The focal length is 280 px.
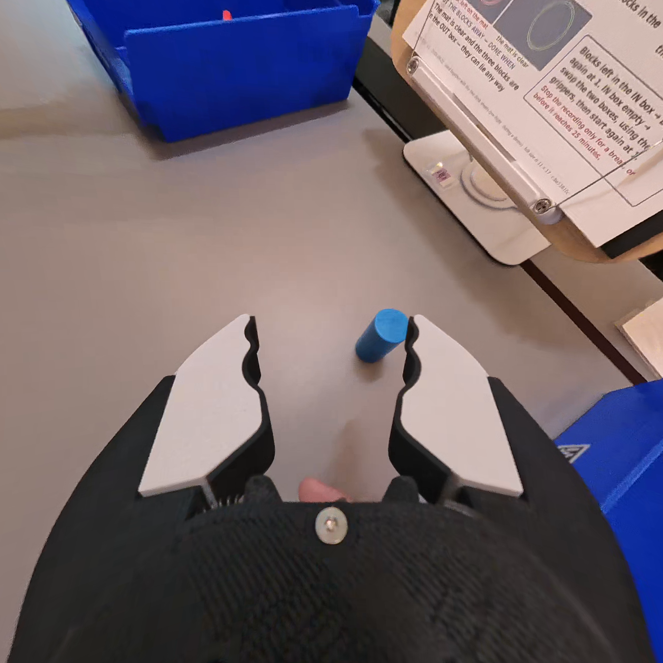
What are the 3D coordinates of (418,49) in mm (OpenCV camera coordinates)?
(87, -281, 277)

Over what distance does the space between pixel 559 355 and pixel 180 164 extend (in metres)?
0.475

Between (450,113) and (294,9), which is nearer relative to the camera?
(450,113)

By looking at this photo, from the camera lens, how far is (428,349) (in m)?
0.101

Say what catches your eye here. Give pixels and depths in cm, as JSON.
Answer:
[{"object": "grey table", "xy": [215, 233], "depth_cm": 29.1}, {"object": "printed sheet", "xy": [538, 89], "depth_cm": 22.8}, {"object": "blue cylinder", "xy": [382, 335], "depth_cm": 21.3}]

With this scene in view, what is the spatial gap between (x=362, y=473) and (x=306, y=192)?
1.009ft

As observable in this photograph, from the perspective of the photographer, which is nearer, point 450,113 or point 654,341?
point 450,113

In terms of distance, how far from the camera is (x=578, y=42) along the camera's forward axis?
21.0 centimetres

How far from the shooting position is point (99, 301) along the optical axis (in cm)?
24.6

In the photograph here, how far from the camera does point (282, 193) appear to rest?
0.327 m

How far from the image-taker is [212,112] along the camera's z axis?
12.56 inches

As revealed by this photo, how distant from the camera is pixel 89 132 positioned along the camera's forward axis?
31.2 cm

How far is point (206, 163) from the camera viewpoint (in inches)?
12.76

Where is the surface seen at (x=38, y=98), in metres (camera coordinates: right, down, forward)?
(-0.334, -0.266, 0.317)

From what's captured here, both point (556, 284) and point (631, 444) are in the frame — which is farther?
point (556, 284)

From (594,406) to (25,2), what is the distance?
85.6 cm

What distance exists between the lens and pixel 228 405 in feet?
0.257

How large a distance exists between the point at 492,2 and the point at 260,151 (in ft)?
0.844
